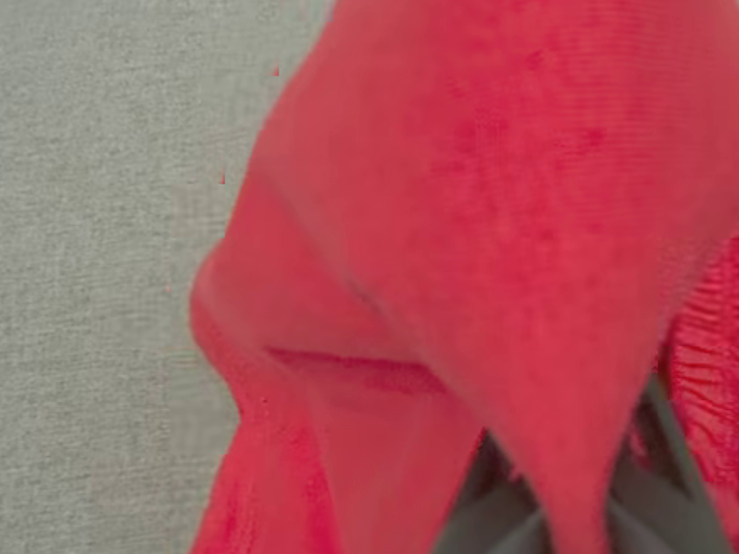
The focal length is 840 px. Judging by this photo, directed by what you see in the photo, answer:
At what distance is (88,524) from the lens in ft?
0.867

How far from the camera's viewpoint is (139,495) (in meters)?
0.264

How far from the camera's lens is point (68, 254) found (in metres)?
0.309

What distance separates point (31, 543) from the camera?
26.6 cm

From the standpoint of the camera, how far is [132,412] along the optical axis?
27.6cm

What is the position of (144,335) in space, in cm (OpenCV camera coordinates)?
(-6.9, 1.9, 28.7)

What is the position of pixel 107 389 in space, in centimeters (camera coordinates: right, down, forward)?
(-7.9, 3.5, 28.2)

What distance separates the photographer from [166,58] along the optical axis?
0.347 meters

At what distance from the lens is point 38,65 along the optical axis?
0.364 metres

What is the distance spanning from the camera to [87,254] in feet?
1.008

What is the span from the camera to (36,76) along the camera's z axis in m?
0.360

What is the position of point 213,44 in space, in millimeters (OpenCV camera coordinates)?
(-57, -89, 345)

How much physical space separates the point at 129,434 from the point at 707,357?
174 mm
